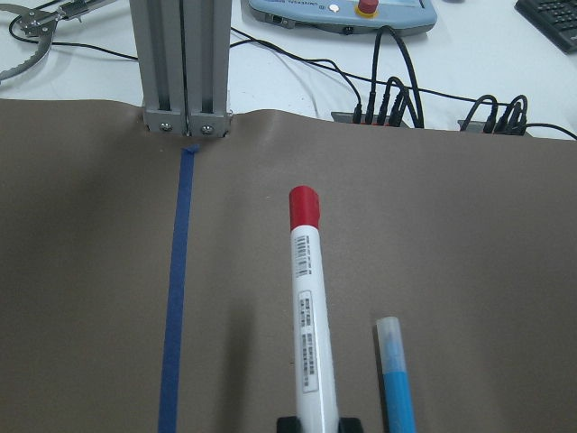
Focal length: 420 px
what is distance of point x=503, y=328 to the camera
Answer in cm. Tell me briefly. Roughly 30.5 cm from the viewpoint.
What's the straight distance from point x=242, y=124 over to point x=115, y=266? Answer in cm. Tell me briefly. About 16.0 cm.
Check if point x=244, y=361 is closer to camera than point x=525, y=139. Yes
Depth to point x=331, y=148, please. Answer in cm. Tell me briefly. Looks like 37.3 cm.
What depth would a depth sensor at the camera report for point x=242, y=124? Answer in cm. Tell me briefly. Close to 36.5 cm.
